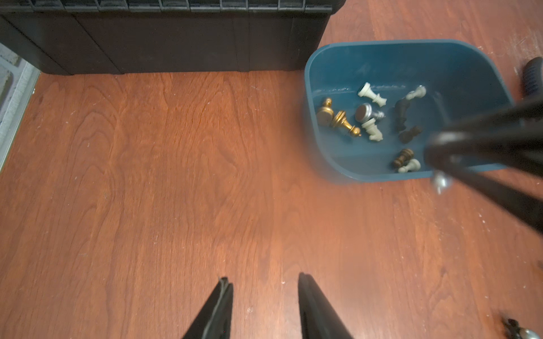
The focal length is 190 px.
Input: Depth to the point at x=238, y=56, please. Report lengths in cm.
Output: 26.3 cm
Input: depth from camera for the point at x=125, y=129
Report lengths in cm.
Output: 25.8 cm
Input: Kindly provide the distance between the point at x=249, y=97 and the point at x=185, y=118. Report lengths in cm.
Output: 9.6 cm
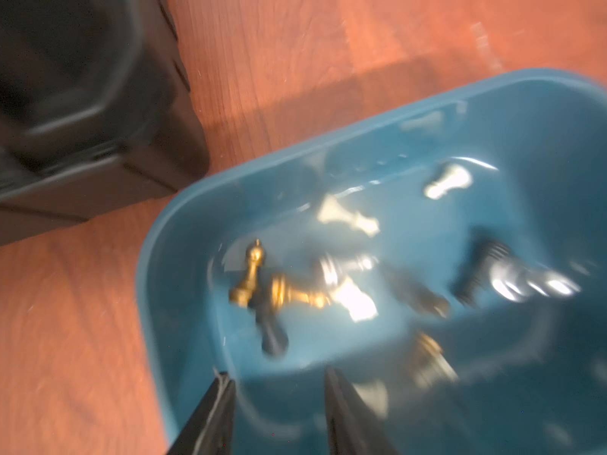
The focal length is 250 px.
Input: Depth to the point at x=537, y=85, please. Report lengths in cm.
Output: 13.6 cm
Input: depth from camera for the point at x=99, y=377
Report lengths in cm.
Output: 17.7 cm
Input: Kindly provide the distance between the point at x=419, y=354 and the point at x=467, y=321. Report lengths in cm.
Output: 4.0 cm
